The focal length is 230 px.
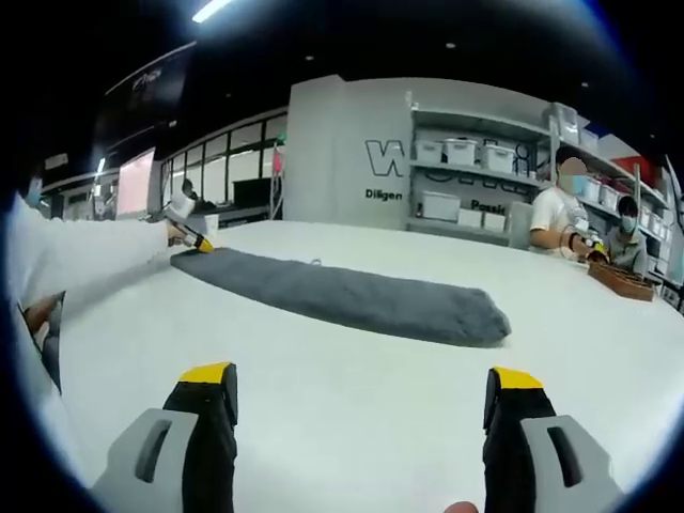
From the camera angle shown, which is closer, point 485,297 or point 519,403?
point 519,403

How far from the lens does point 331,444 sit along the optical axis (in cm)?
12.4

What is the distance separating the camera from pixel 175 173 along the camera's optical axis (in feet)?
14.807

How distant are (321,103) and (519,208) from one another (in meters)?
2.670

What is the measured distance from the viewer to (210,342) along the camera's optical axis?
0.218 meters

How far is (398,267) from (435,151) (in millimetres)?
1920

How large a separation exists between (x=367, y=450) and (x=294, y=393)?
0.264 ft

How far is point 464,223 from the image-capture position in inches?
79.19

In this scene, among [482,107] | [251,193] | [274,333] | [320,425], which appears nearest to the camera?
[320,425]

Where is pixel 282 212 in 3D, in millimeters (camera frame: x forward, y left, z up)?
(3042, 1013, 768)

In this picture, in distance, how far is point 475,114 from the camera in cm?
152.8

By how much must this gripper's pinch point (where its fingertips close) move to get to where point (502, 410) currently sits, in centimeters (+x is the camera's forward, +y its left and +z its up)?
(-6.4, -5.0, -0.4)

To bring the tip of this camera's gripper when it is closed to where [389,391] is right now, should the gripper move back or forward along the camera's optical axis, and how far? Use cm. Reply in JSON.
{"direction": "forward", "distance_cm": 5.0}

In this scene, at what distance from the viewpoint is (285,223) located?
3.690 ft

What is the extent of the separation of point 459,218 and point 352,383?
2181 millimetres

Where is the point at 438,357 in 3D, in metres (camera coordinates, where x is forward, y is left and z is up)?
(0.221, -0.093, -0.100)

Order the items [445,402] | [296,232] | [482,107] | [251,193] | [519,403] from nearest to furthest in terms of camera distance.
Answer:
[519,403] → [445,402] → [296,232] → [482,107] → [251,193]

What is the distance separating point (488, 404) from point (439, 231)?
2626 mm

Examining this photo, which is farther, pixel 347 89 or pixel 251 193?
pixel 251 193

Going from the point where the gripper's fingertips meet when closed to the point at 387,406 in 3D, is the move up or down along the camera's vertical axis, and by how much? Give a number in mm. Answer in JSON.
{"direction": "down", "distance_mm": 62}

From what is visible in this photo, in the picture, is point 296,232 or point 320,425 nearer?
point 320,425

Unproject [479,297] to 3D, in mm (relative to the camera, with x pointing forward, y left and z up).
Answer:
(332, -208, -52)

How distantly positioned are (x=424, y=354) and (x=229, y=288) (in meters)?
0.332

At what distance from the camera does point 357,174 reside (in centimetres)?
267.6

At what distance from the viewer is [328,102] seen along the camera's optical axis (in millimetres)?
2392

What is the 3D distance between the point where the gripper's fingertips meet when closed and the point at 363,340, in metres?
0.129

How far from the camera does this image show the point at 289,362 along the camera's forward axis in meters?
0.208
